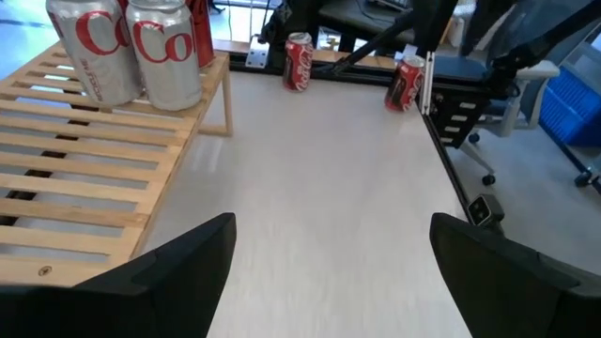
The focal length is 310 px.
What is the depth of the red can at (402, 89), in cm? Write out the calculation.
True size ≈ 12.7 cm
Opposite edges: (395, 110), (416, 55)
Size in pixels = sqrt((416 - 395)^2 + (110 - 55)^2) = 59 px
Depth = focal length * true size / size in pixels = 310 * 12.7 / 59 = 66.7 cm
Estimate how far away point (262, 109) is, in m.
0.682
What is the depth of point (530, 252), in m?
0.073
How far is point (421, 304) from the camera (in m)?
0.426
